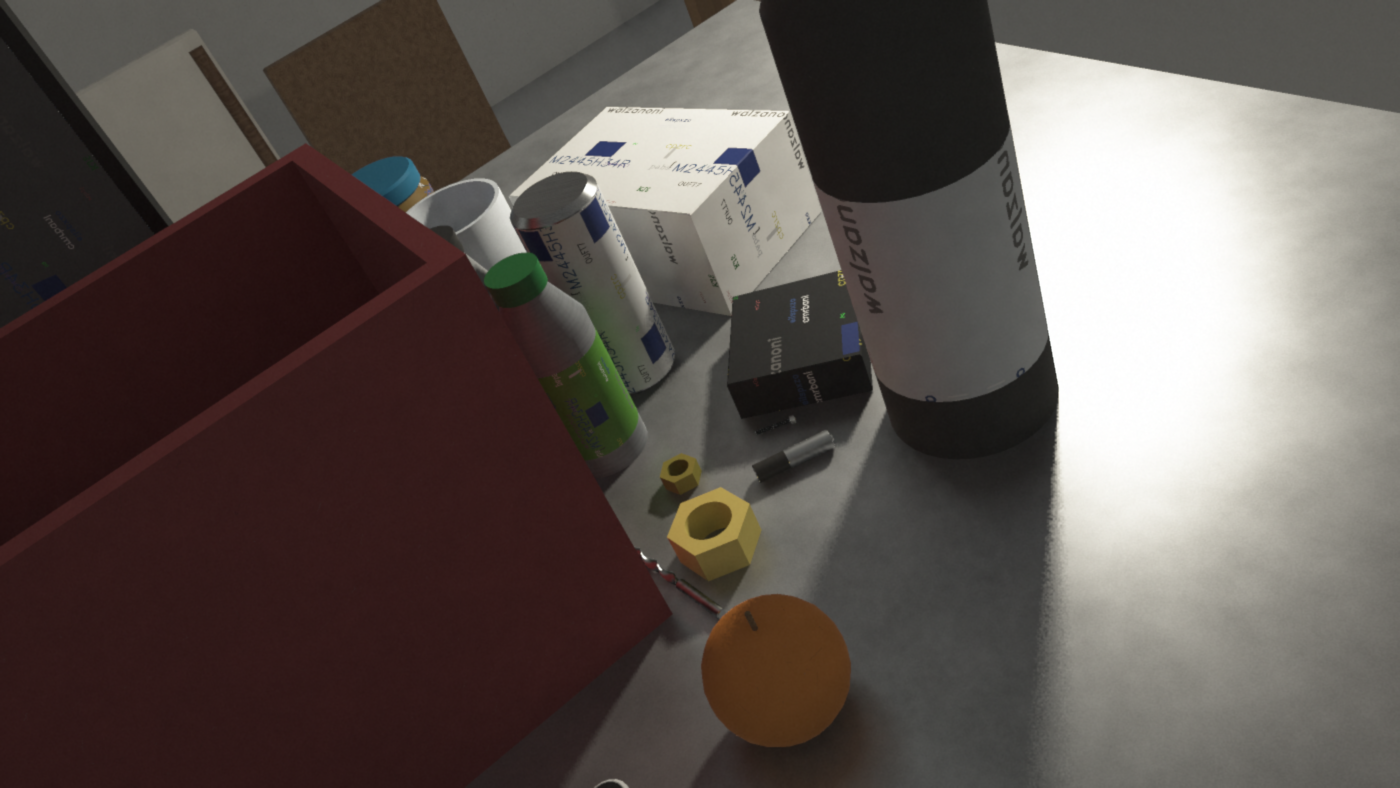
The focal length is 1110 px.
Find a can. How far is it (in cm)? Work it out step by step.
Pixel: (595, 272)
Edge pixels: (542, 179), (647, 389)
Size in the image = sqrt((647 - 542)**2 + (389 - 179)**2) = 235 px
Physical size ~ 13.9 cm
Depth = focal length * physical size / size in the image = 1110 * 13.9 / 235 = 65.7 cm
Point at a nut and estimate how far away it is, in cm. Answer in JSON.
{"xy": [678, 468], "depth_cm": 61.4}
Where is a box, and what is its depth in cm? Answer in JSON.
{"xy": [696, 195], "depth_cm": 67.6}
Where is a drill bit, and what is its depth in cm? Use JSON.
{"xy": [684, 587], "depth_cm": 54.6}
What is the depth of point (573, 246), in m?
0.61
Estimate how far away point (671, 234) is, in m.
0.69
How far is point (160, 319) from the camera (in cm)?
53.9
